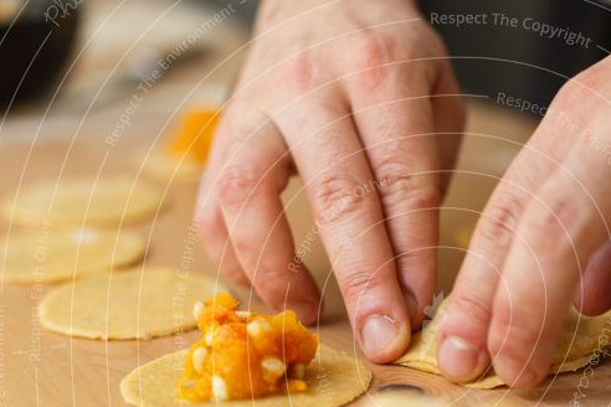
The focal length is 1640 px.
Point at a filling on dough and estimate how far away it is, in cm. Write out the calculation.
Location: (245, 353)
Opposite edges: (186, 360), (317, 346)
Span in the image = sqrt((317 - 186)**2 + (360 - 346)**2) = 132 px
Real span ~ 4.0 cm
Distance from the camera = focal length * real span / span in the image = 1640 * 4.0 / 132 = 49.7 cm
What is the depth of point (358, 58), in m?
0.561
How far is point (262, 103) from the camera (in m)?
0.563
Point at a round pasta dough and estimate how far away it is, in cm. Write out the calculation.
Location: (318, 398)
Opposite edges: (122, 396), (368, 386)
Span in the image = sqrt((368 - 122)**2 + (396 - 386)**2) = 246 px
Real span ~ 7.6 cm
Distance from the camera = focal length * real span / span in the image = 1640 * 7.6 / 246 = 50.7 cm
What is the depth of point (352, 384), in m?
0.515
